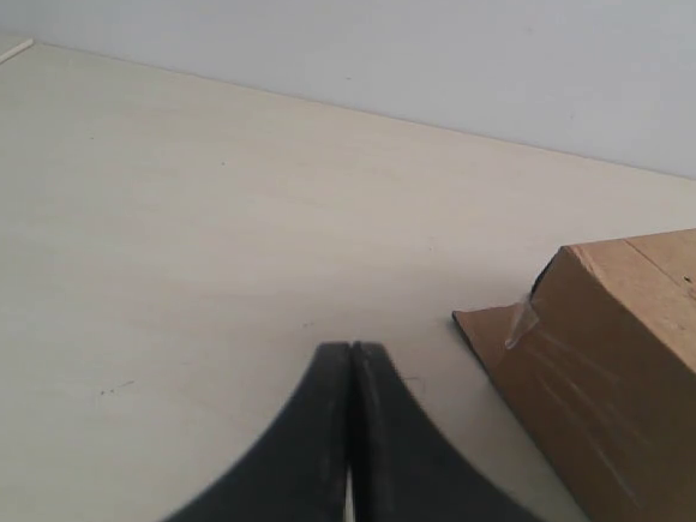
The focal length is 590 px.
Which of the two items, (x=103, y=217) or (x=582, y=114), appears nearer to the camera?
(x=103, y=217)

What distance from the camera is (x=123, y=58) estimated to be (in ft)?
2.205

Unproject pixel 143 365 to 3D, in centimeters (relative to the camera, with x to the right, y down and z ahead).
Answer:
(-11.5, 5.9, 33.9)

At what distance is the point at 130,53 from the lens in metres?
0.667

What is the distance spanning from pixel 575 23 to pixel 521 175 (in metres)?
0.162

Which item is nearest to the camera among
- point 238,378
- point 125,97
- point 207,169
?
point 238,378

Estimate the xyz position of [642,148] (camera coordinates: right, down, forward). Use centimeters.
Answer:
(34.0, -13.0, 68.0)

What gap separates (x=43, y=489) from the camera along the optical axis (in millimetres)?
276

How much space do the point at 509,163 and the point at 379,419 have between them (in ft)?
1.939

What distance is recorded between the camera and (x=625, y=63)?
2.023ft

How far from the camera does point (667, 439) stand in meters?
0.264

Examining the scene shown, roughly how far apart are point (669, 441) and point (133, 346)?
279 mm

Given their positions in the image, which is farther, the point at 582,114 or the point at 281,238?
the point at 582,114

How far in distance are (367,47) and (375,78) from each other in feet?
0.121

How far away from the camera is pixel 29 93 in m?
0.570

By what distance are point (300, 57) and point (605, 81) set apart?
33.3 centimetres

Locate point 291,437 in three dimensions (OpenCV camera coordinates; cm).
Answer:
(-0.8, 2.4, 8.2)

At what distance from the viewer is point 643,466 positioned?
0.908 ft

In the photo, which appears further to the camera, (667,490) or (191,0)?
(191,0)

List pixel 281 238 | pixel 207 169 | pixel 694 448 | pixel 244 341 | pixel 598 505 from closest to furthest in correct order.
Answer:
pixel 694 448
pixel 598 505
pixel 244 341
pixel 281 238
pixel 207 169

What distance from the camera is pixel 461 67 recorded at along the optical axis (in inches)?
25.10

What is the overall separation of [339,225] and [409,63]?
0.254 m

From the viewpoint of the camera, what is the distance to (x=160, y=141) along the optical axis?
0.543 m
